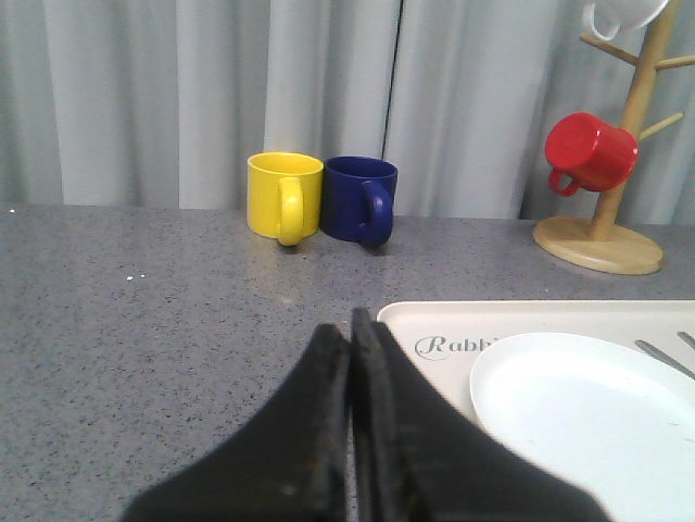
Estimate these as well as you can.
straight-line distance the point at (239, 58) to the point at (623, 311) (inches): 20
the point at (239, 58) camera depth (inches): 25
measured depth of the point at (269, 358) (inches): 16
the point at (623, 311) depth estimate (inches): 20
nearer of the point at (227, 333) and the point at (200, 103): point at (227, 333)
